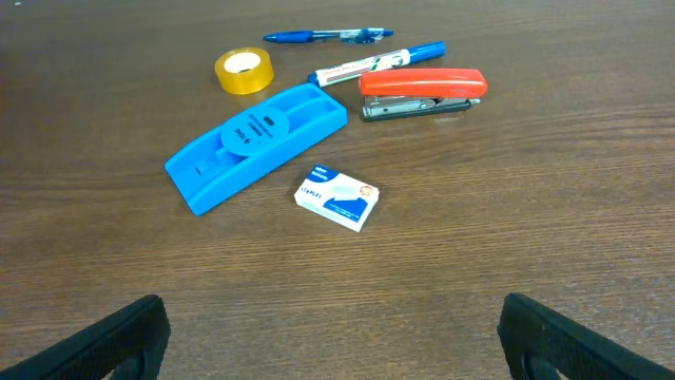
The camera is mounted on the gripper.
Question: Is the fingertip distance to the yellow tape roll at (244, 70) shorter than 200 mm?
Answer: Nope.

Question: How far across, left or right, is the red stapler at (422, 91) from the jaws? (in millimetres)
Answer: Right: 68 mm.

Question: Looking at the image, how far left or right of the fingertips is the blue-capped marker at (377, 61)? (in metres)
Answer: Right: 0.037 m.

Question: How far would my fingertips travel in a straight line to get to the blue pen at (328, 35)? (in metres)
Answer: 0.346 m.

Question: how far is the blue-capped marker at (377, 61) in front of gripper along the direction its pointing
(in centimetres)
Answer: 27.5 cm.

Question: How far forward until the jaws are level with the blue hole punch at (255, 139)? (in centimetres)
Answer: 17.8 cm.

